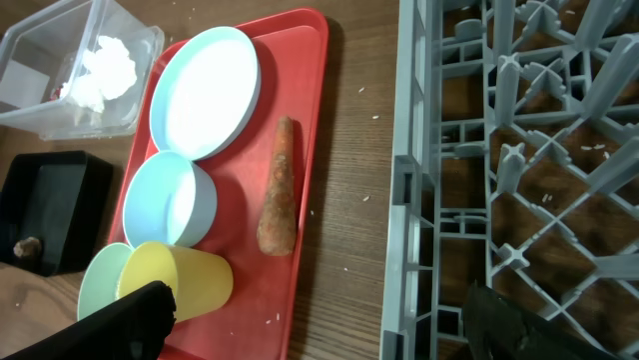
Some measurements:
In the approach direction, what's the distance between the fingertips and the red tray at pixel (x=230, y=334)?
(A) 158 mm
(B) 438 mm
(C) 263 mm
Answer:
A
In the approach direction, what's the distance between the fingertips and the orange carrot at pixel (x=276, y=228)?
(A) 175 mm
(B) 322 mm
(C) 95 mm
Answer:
A
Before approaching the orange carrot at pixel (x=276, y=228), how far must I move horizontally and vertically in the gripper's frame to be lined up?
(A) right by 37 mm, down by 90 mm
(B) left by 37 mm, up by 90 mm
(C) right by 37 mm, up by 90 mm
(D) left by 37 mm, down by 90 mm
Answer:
D
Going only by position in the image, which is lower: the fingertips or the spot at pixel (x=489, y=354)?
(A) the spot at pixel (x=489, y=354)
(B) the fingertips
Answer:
A
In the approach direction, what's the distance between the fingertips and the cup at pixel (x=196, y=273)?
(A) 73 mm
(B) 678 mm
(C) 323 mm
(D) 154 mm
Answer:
D
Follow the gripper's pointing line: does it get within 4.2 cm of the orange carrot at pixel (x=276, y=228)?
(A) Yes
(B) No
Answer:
B
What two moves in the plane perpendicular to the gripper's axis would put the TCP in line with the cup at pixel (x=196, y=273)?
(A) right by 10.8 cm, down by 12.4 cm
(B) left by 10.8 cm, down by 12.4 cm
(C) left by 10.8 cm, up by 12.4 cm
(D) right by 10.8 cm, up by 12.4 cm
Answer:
B
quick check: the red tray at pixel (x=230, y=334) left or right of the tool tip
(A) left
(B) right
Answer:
A
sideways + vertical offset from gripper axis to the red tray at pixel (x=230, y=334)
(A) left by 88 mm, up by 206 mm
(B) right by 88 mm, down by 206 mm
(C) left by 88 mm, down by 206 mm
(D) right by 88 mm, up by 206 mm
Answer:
C
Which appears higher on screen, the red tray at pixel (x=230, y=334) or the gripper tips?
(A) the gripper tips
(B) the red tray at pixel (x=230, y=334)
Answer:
A
